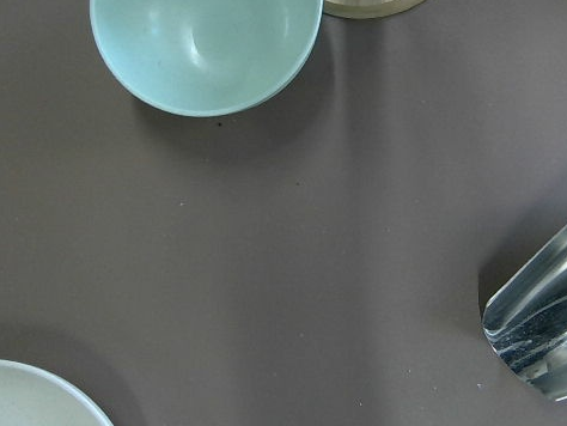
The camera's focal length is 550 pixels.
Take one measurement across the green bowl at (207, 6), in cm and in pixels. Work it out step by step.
True size ≈ 13.2 cm
Edge pixels: (90, 0), (321, 0)
Apparent size = 321 - 90 = 231 px
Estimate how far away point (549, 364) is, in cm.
32.6
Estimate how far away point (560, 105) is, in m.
0.35
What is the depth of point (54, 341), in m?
0.36
